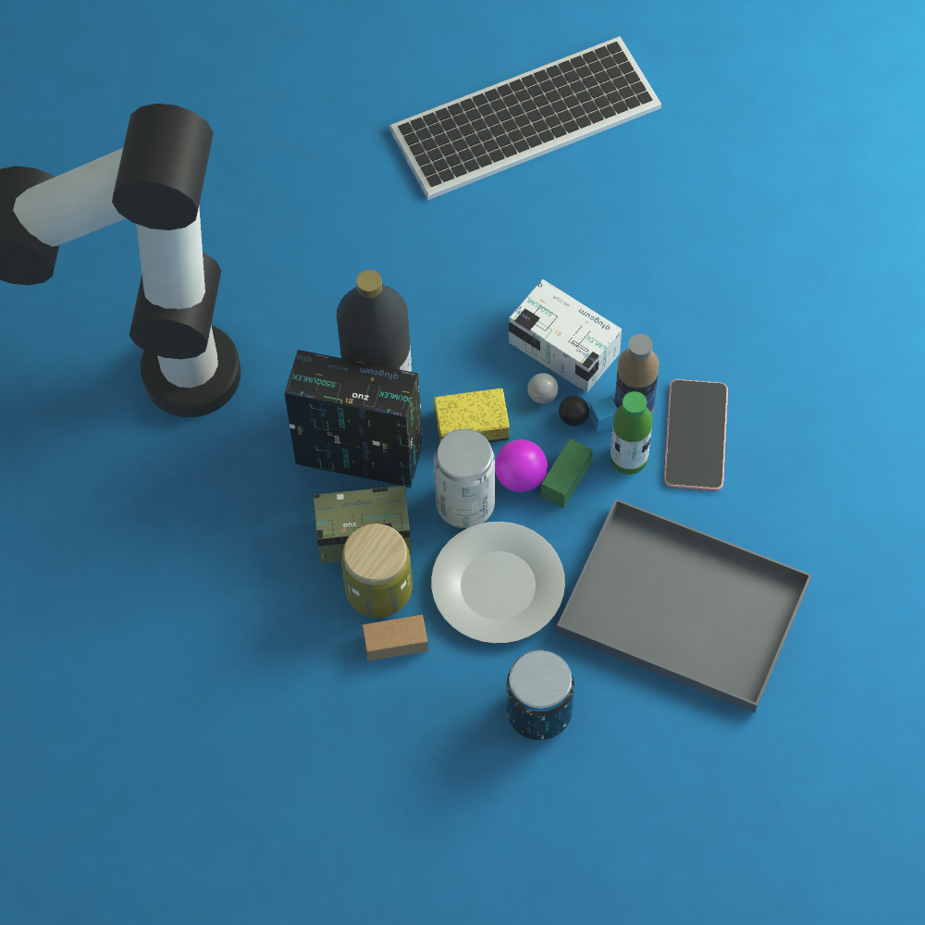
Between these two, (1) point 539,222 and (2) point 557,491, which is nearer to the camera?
(2) point 557,491

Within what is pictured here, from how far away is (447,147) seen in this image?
3.351 m

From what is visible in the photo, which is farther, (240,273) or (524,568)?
(240,273)

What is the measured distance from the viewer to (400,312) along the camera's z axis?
2961 millimetres

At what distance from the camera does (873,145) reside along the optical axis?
3.364 m

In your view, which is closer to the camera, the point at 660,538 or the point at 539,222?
the point at 660,538

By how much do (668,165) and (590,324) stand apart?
1.057 feet

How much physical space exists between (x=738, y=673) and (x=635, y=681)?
12.7 cm

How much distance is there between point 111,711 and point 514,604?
517mm

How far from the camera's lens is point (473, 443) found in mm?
2998

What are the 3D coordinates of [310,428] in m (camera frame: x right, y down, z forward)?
(-0.191, -0.042, 3.046)

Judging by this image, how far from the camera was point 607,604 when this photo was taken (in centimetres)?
304.6

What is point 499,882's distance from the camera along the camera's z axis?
2885mm

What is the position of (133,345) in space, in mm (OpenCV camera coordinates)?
(-437, -156, 3232)

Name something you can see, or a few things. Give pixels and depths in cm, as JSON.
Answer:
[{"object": "ball", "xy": [573, 411], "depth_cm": 313.5}, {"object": "jar", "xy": [539, 695], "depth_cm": 288.2}]

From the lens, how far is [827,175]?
334.2 centimetres

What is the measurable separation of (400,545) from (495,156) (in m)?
0.653

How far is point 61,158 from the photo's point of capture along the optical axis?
337.1 centimetres
